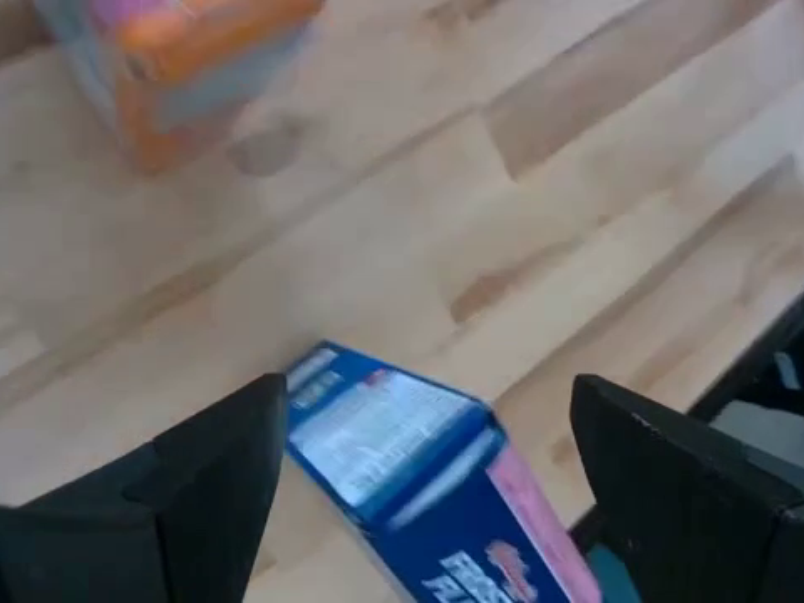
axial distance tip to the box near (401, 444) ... 0.5 inches
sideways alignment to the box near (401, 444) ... 0.3 inches left
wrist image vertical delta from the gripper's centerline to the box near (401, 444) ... 0.8 inches down
